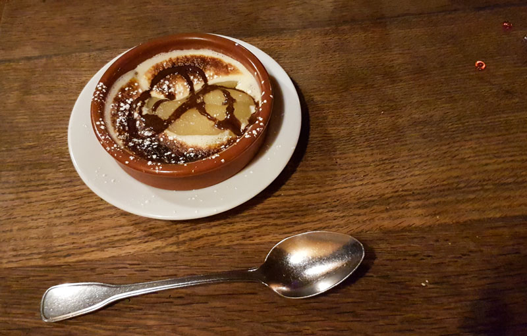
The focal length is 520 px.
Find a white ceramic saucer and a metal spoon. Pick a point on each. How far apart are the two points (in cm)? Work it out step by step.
White ceramic saucer: at (196, 198), depth ≈ 31.4 cm
Metal spoon: at (277, 273), depth ≈ 29.8 cm
Gap across the image ≈ 6.5 cm
Depth gap = 31.4 − 29.8 = 1.6 cm
Total distance = √(gap across the image² + depth gap²) = √(6.5² + 1.6²) = 6.7 cm
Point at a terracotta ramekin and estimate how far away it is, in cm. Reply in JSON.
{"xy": [201, 166], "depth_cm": 29.9}
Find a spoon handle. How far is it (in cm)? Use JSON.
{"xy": [109, 294], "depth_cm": 29.5}
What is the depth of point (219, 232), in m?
0.319
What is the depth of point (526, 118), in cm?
35.1
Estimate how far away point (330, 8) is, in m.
0.426
